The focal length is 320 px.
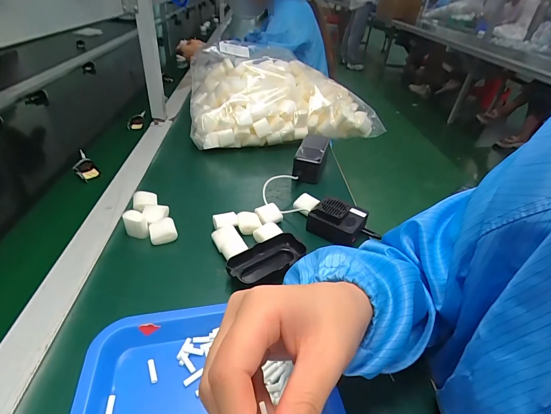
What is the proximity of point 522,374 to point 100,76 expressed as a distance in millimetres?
1583

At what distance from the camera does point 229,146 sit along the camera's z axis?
2.336ft

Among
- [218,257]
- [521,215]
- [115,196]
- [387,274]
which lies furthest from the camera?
[115,196]

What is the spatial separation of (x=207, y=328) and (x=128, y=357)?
0.081 m

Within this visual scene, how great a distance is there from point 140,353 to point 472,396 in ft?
0.967

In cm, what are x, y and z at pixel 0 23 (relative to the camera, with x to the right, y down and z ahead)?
(-56.5, -37.6, 64.9)

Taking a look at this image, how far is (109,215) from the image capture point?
51.6cm

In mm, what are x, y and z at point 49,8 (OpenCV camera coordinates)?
(-417, -366, 584)

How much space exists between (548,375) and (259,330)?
183 millimetres

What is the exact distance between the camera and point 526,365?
19.9 cm

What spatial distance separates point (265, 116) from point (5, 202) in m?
0.918

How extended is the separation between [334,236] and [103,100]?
4.464 ft

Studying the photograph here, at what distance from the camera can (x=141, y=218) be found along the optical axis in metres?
0.460

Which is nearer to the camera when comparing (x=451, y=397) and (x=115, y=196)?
(x=451, y=397)

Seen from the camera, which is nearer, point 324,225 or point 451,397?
point 451,397

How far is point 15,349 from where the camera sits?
31.3 cm

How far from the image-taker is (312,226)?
0.503m

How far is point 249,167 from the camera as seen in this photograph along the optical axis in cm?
69.5

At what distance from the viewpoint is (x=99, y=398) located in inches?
11.36

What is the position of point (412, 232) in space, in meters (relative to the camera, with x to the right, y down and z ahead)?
(0.135, 0.025, 0.311)

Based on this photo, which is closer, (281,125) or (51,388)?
(51,388)

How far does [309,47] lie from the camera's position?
122.8cm

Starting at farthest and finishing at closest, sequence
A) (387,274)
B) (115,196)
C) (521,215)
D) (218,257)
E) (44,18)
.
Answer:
(44,18), (115,196), (218,257), (387,274), (521,215)
